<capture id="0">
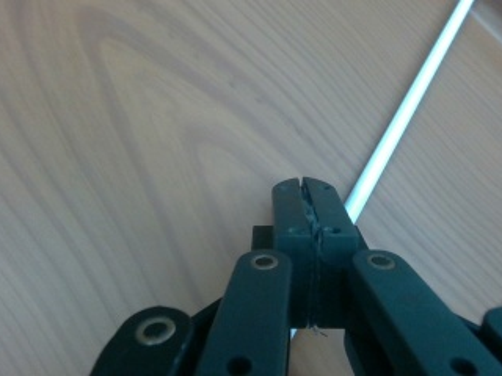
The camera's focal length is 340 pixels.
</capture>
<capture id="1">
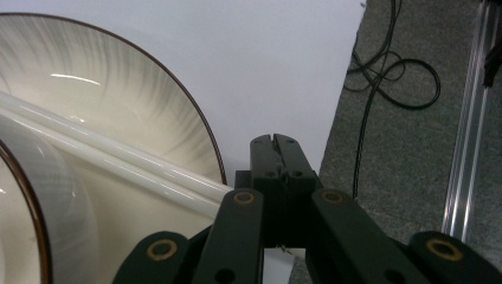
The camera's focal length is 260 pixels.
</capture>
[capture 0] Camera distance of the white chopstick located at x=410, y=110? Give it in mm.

Roughly 118mm.

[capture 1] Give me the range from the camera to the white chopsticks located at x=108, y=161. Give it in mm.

Roughly 123mm.

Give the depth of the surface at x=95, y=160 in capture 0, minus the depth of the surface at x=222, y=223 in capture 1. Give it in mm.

61mm.

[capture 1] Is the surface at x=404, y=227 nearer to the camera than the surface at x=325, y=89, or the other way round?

The surface at x=325, y=89.

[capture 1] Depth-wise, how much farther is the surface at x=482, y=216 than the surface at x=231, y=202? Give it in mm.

Roughly 801mm.

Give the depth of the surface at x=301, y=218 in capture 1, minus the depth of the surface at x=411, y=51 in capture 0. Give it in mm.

-43mm.

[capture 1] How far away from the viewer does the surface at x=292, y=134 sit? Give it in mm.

Roughly 150mm.

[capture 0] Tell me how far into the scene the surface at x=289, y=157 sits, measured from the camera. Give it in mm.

Roughly 118mm.

